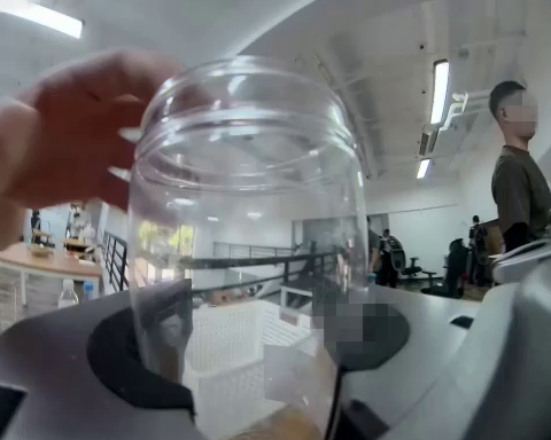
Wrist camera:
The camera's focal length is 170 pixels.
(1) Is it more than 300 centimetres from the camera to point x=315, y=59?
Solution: no
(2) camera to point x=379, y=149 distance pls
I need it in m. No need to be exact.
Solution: Seen from the camera, point x=379, y=149 lies at a depth of 4.02 metres.
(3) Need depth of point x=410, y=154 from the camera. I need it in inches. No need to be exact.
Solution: The camera is separated from point x=410, y=154 by 157 inches.
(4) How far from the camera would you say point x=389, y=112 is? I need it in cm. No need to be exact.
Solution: Measured from the camera, point x=389, y=112 is 269 centimetres away.
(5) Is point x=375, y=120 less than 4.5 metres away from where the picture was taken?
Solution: yes
